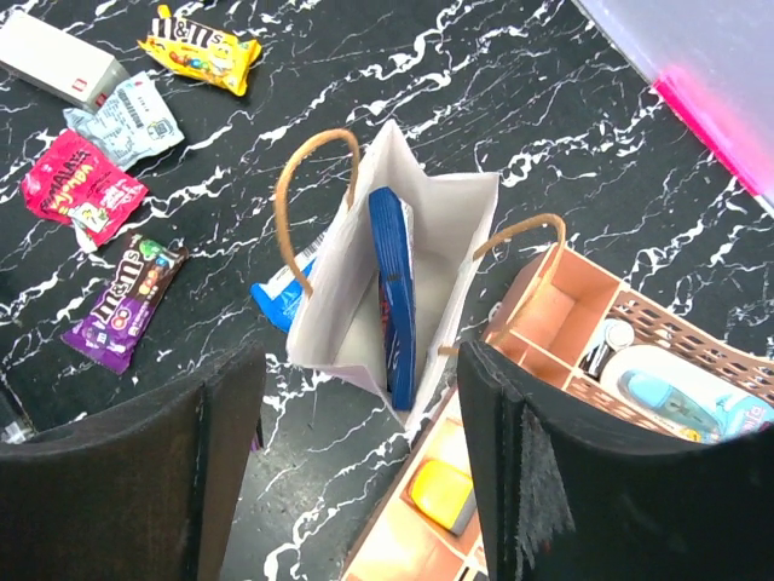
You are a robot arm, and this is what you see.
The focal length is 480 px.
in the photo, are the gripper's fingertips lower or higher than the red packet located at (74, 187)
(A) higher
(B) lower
B

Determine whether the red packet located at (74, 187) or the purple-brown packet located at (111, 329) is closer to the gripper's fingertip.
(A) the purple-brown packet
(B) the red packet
A

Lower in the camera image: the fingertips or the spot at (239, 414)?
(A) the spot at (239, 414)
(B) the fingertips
A

